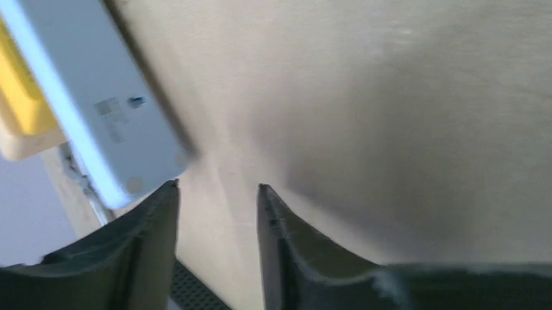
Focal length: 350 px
**Relative to the gripper in the camera image, which side does the yellow block @ 17,85 occupy, right or left?**
Left.

**If the image were rotated 180 degrees, which side would the yellow block @ 17,85 be on, right or left?**
Right.

